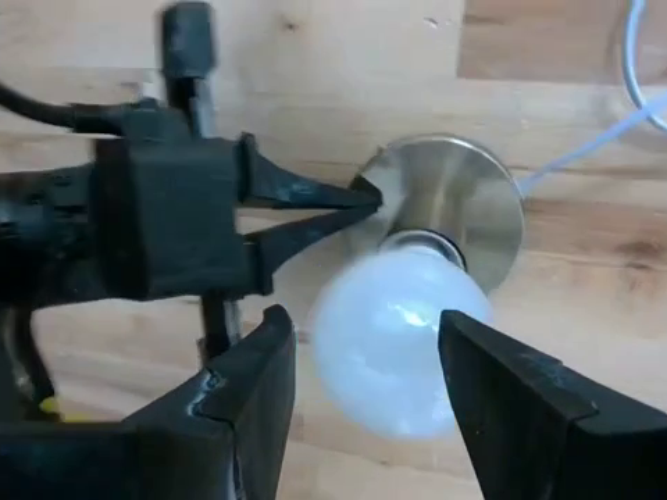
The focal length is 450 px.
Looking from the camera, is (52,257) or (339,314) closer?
(339,314)

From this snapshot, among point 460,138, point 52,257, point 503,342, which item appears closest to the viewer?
point 503,342

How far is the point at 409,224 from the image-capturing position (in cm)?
24.3

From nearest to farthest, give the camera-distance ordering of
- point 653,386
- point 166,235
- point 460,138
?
point 166,235
point 460,138
point 653,386

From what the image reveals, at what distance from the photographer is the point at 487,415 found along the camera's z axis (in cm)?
8.1

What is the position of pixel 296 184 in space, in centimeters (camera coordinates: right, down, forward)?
(-1.8, -3.1, 21.4)

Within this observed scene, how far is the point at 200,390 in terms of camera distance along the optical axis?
0.219 ft

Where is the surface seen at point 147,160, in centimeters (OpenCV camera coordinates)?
(-5.3, -2.6, 12.8)

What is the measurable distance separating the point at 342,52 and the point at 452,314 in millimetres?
185

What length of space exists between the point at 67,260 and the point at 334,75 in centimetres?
16.2

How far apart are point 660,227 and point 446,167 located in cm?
11.3

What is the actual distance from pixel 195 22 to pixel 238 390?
16.5 cm

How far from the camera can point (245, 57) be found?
0.255 meters

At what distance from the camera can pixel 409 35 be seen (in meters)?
0.230

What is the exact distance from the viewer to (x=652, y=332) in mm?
251

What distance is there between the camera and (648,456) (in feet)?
0.150

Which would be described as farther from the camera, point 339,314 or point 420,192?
point 420,192

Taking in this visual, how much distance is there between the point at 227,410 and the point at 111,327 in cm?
34.1

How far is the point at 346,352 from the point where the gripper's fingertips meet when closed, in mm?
28

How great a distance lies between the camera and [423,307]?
0.129 m

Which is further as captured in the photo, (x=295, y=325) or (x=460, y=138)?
(x=295, y=325)

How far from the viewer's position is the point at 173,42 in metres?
0.178

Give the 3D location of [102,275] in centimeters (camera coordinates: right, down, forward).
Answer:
(-8.5, 0.9, 16.4)

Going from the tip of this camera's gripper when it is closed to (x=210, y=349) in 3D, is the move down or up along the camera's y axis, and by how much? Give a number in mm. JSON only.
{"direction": "down", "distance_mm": 26}

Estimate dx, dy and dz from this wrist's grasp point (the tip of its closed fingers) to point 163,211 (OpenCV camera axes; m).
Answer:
(-0.059, -0.030, 0.022)

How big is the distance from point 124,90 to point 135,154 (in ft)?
0.616

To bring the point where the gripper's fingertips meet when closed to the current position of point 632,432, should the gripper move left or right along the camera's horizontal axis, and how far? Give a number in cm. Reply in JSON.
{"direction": "right", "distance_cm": 2.3}
